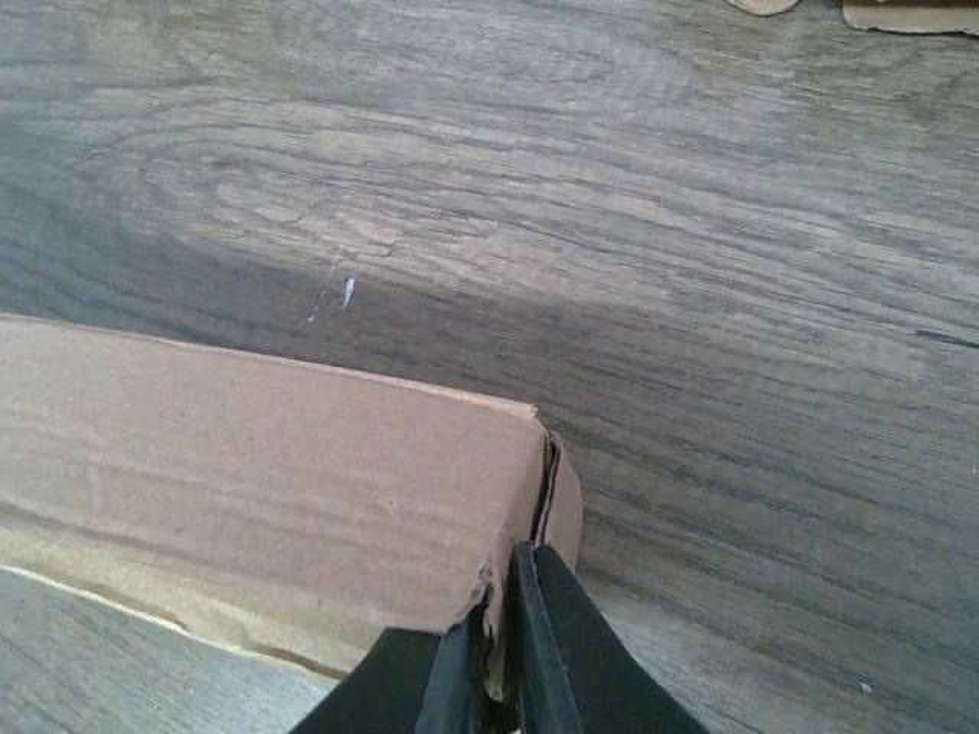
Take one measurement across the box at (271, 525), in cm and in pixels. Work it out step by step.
Real size ~ 5.2 cm
Edge pixels: (249, 653), (301, 363)
Size in the image = sqrt((301 - 249)**2 + (653 - 363)**2) = 295 px
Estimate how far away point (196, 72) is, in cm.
28.1
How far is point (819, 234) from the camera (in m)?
0.192
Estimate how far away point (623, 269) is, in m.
0.204
